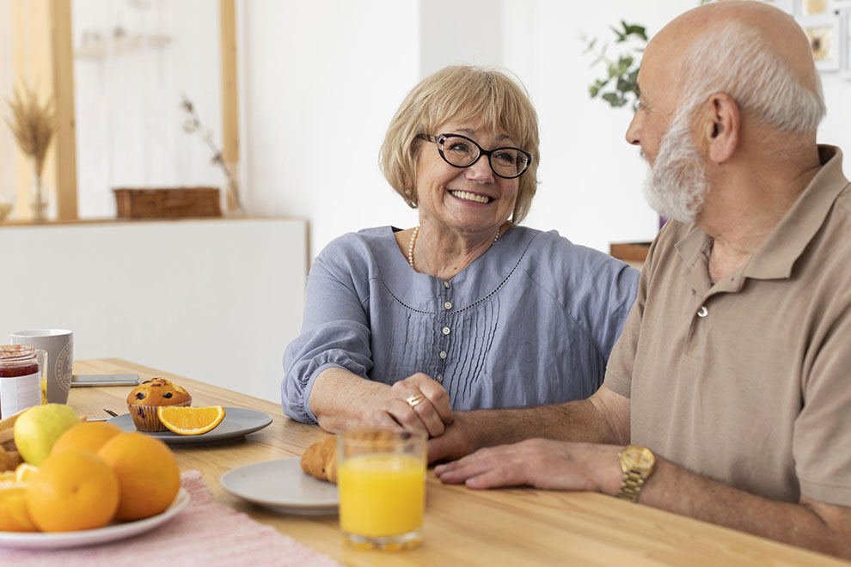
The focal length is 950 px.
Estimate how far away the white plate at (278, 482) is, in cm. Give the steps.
Endpoints: (219, 479), (337, 490)
Actual size ≈ 14.2 cm
Apparent size = √((337 − 219)² + (490 − 479)²) = 119 px
Depth = focal length × actual size / apparent size = 950 × 14.2 / 119 = 113.4 cm
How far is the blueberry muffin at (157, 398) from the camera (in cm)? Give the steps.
Endpoints: (126, 401), (192, 401)
Actual size ≈ 10.0 cm
Apparent size = 192 − 126 = 66 px
Depth = focal length × actual size / apparent size = 950 × 10.0 / 66 = 143.9 cm
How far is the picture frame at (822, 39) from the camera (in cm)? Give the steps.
Endpoints: (817, 15), (838, 71)
Actual size ≈ 18.1 cm
Apparent size = √((838 − 817)² + (71 − 15)²) = 60 px
Depth = focal length × actual size / apparent size = 950 × 18.1 / 60 = 286.6 cm
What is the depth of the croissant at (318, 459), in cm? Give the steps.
Endpoints: (330, 435), (330, 482)
Actual size ≈ 6.0 cm
Apparent size = 482 − 435 = 47 px
Depth = focal length × actual size / apparent size = 950 × 6.0 / 47 = 121.3 cm
